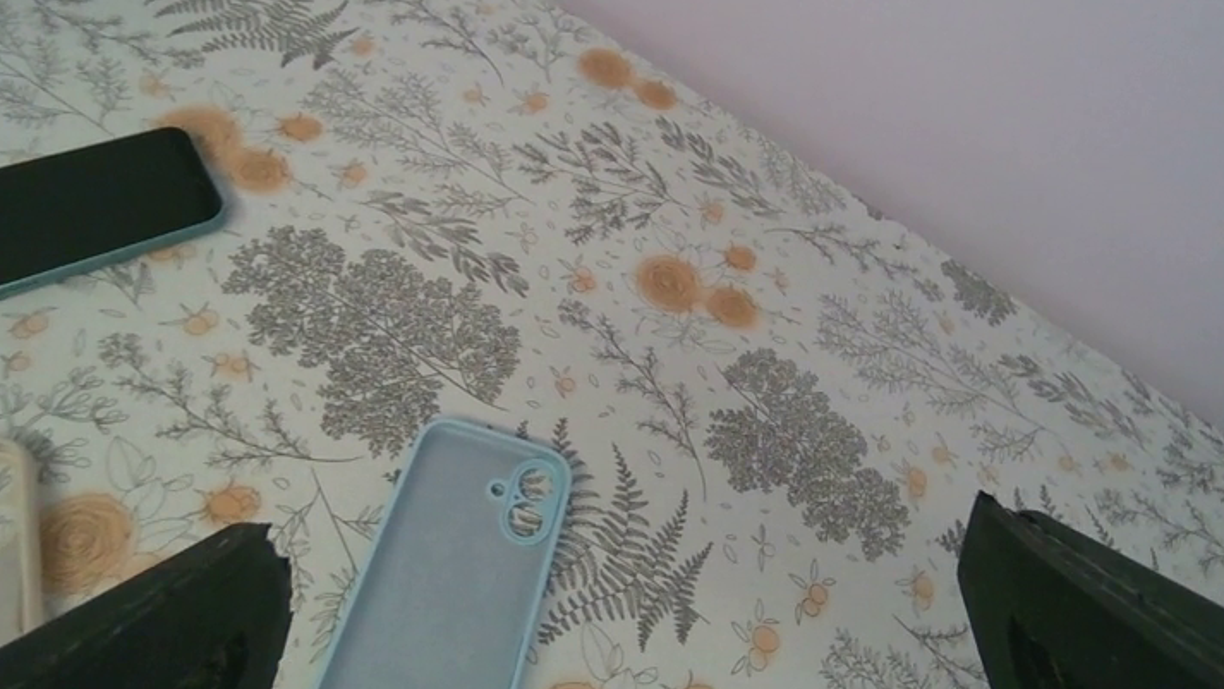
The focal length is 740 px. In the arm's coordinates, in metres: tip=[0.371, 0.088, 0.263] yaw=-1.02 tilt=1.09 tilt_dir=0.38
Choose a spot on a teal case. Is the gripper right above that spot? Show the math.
Teal case: at (431, 640)
Spot straight below the gripper: below the picture
Offset right in the picture ≈ -0.015 m
Offset up in the picture ≈ 0.034 m
Picture right, in the arm's axes = (cos(yaw), sin(yaw)) = (cos(-1.02), sin(-1.02)) = (0.523, -0.852)
Picture up, in the arm's axes = (-sin(yaw), cos(yaw)) = (0.852, 0.523)
Move = offset right × picture right + offset up × picture up = -0.015 × (0.523, -0.852) + 0.034 × (0.852, 0.523) = (0.021, 0.031) m
Target = tip + move = (0.371, 0.088) + (0.021, 0.031) = (0.392, 0.119) m
Length of the move = √(0.021² + 0.031²) = 0.037 m
Lined up (within 0.02 m)? 0.037 ≥ 0.02, so no
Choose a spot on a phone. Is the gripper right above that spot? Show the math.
Phone: at (2, 231)
Spot straight below the gripper: below the picture
Offset right in the picture ≈ -0.241 m
Offset up in the picture ≈ 0.196 m
Picture right, in the arm's axes = (cos(yaw), sin(yaw)) = (cos(-1.02), sin(-1.02)) = (0.523, -0.852)
Picture up, in the arm's axes = (-sin(yaw), cos(yaw)) = (0.852, 0.523)
Move = offset right × picture right + offset up × picture up = -0.241 × (0.523, -0.852) + 0.196 × (0.852, 0.523) = (0.041, 0.308) m
Target = tip + move = (0.371, 0.088) + (0.041, 0.308) = (0.412, 0.396) m
Length of the move = √(0.041² + 0.308²) = 0.311 m
Lined up (within 0.02 m)? 0.311 ≥ 0.02, so no
